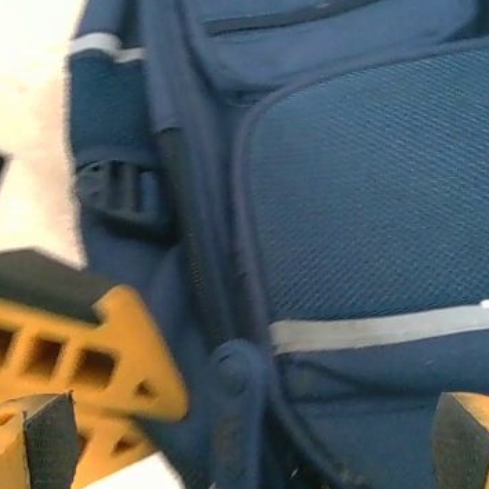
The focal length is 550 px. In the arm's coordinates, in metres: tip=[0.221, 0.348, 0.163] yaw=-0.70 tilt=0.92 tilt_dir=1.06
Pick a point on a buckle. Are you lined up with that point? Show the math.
Buckle: pixel (122, 191)
Where the gripper would land if lowered vertically: (303, 436)
Gap right in the picture ≈ -0.073 m
Gap up in the picture ≈ 0.094 m
Picture right, in the arm's axes = (cos(yaw), sin(yaw)) = (cos(-0.70), sin(-0.70)) = (0.765, -0.644)
Picture up, in the arm's axes = (-sin(yaw), cos(yaw)) = (0.644, 0.765)
Move = gap right × picture right + gap up × picture up = -0.073 × (0.765, -0.644) + 0.094 × (0.644, 0.765) = (0.005, 0.119) m
Target = tip + move = (0.221, 0.348) + (0.005, 0.119) = (0.226, 0.467) m
Distance to move = √(0.005² + 0.119²) = 0.119 m
Lined up (within 0.02 m)? 0.119 ≥ 0.02, so no
